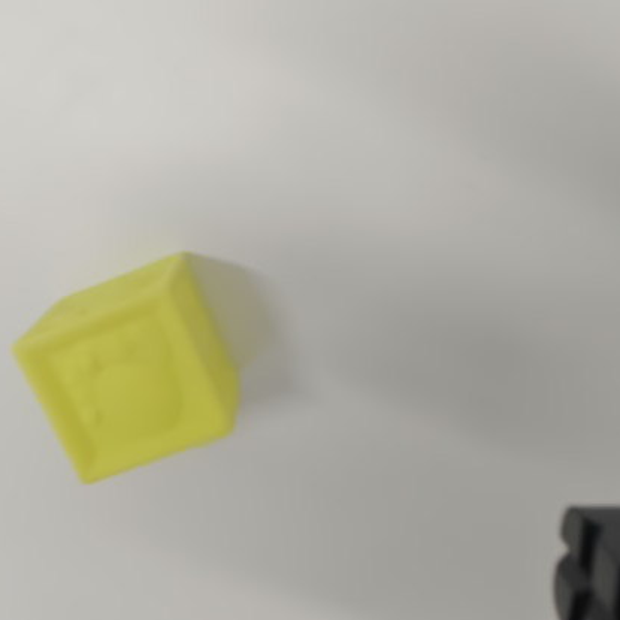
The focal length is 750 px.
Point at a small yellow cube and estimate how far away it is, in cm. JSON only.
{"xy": [126, 363], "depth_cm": 24.0}
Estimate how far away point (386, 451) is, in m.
0.30
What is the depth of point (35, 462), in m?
0.30
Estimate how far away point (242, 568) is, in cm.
31.6
